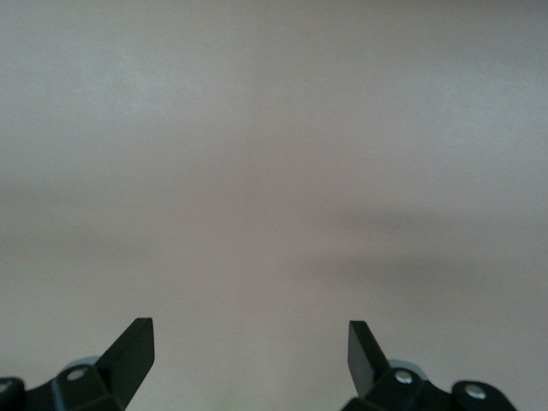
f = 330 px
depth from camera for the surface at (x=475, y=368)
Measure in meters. 0.603m
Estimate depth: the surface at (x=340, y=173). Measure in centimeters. 53.1cm
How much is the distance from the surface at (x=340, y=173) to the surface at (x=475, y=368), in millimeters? 445mm
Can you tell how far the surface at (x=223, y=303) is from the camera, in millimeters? 576mm
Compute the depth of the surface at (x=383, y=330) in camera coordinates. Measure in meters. 0.587m
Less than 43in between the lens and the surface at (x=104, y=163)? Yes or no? Yes
